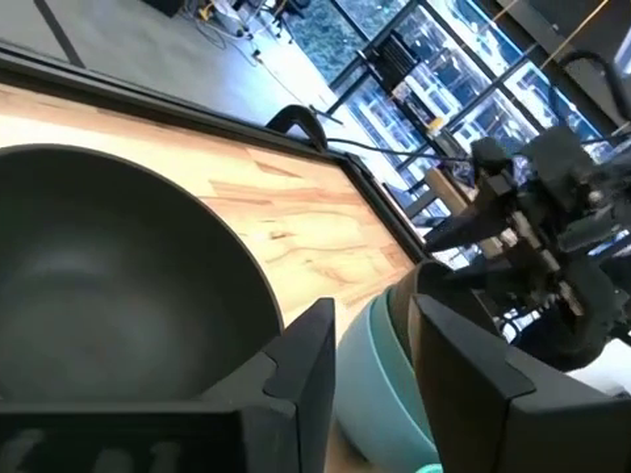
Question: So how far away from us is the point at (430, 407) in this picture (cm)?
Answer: 8.9

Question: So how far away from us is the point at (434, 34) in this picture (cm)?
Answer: 367.4

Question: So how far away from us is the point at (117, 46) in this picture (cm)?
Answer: 232.9

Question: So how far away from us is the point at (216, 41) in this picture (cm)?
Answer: 357.9

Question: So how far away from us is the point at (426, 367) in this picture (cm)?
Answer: 9.0

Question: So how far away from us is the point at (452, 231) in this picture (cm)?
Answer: 37.4

